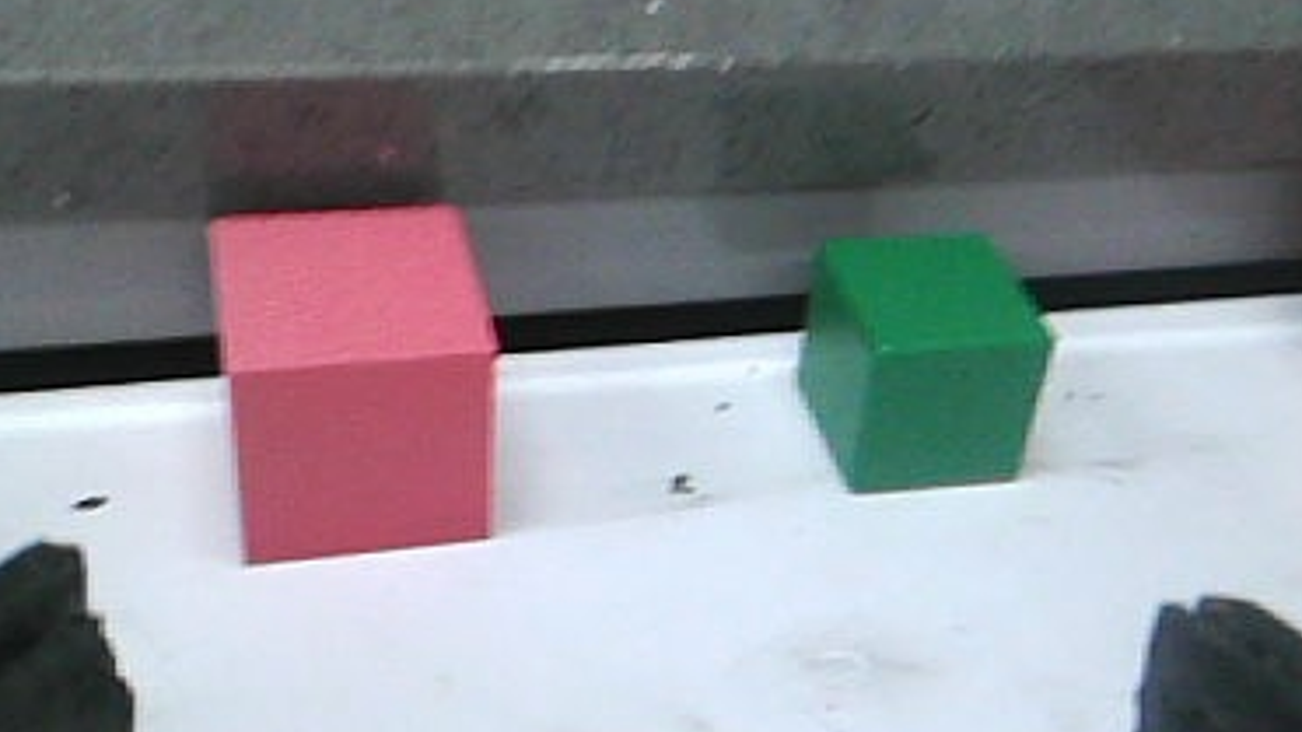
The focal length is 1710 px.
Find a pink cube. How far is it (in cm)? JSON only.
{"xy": [351, 309], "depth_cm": 39.3}
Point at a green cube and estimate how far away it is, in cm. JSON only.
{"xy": [925, 334], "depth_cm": 42.8}
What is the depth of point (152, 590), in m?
0.399
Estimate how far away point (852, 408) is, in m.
0.441
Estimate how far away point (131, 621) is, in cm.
39.1
